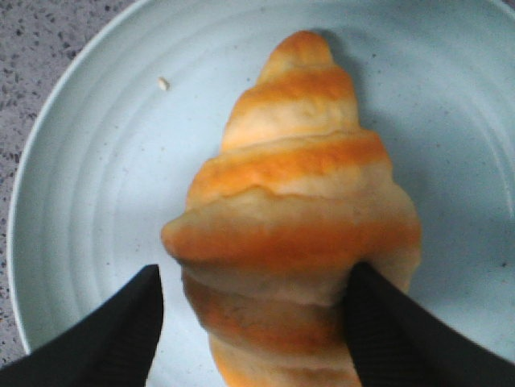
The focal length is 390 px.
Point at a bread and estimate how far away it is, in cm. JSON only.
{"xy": [298, 201], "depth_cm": 10.9}
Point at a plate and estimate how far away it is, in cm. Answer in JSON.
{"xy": [118, 145], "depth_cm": 14.9}
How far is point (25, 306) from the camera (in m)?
0.135
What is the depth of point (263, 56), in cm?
14.8
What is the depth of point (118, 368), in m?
0.076
